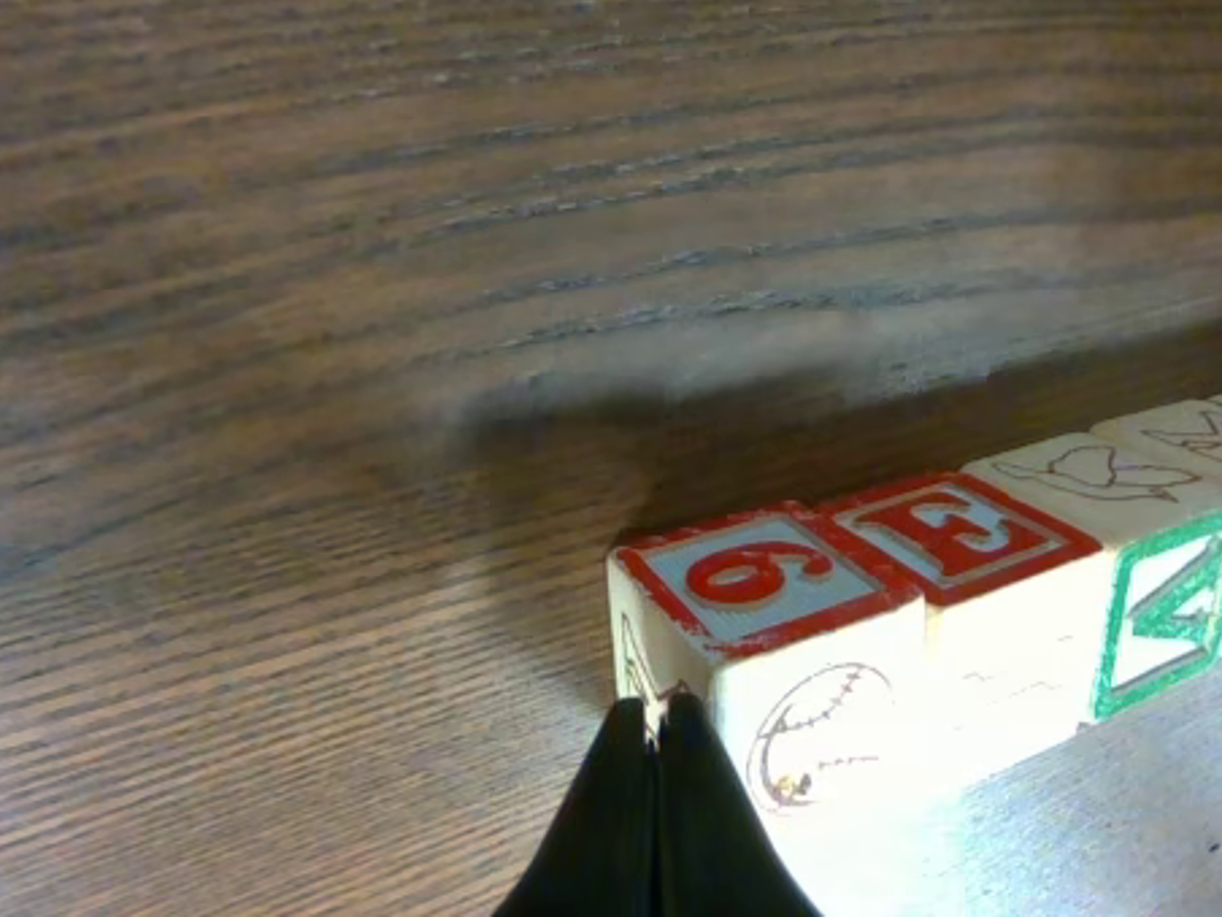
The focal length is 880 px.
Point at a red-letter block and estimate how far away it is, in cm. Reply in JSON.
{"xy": [766, 618], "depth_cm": 9.9}
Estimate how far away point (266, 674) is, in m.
0.10
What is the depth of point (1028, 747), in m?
0.12
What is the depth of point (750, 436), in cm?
12.1
